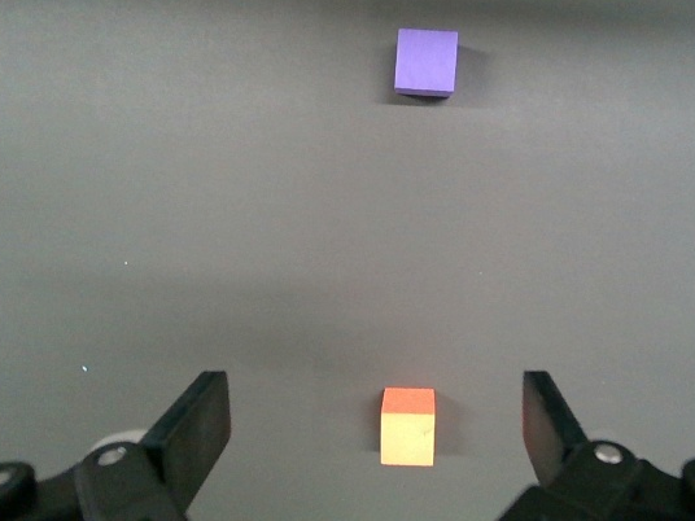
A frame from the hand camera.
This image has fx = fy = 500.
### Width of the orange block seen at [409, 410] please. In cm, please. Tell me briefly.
The orange block seen at [409, 410]: about 5.8 centimeters.

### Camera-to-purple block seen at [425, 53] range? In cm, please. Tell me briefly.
Estimated at 51.0 centimeters.

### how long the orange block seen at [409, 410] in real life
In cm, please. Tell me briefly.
8.5 centimeters, roughly.

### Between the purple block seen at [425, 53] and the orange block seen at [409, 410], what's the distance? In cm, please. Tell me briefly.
Best guess: 38.9 centimeters.

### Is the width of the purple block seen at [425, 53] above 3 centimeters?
yes

